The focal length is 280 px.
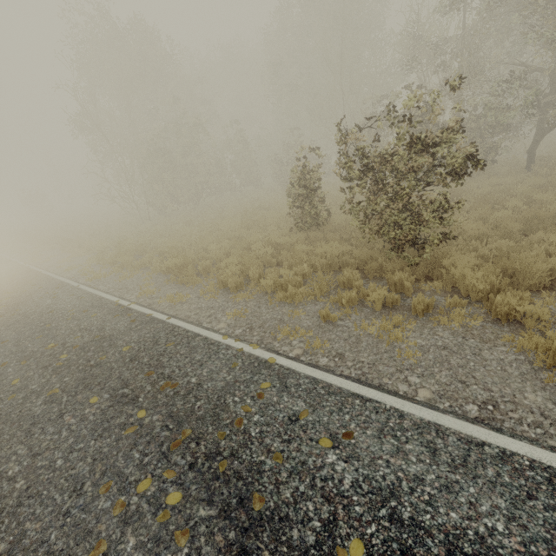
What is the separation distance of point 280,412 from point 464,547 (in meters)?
2.02

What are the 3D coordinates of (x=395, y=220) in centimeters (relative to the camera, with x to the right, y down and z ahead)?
(260, -128, 614)

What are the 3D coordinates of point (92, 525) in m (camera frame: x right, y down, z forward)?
(-1.79, 2.38, 2.68)

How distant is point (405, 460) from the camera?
2785mm

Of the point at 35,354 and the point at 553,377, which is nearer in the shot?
the point at 553,377

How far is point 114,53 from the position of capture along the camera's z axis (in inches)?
845

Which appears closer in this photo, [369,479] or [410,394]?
[369,479]

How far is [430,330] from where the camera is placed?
475cm

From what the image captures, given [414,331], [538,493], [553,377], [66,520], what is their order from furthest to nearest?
[414,331]
[553,377]
[66,520]
[538,493]

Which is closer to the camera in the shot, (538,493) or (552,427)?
(538,493)

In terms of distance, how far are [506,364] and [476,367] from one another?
39 cm

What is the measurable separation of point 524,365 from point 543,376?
0.23 metres

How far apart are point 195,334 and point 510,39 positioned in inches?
1294

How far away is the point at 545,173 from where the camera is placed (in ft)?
40.1

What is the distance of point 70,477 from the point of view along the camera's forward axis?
125 inches

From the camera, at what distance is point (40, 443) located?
3684mm

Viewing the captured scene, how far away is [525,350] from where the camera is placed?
4.02 m

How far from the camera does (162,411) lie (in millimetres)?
3857

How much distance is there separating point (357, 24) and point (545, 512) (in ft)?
87.5

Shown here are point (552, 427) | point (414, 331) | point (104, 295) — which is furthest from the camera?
point (104, 295)

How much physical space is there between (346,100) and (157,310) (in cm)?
2117

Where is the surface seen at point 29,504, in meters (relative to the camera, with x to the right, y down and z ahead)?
(-2.65, 2.42, 2.97)

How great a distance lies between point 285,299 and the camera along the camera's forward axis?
6.53 metres
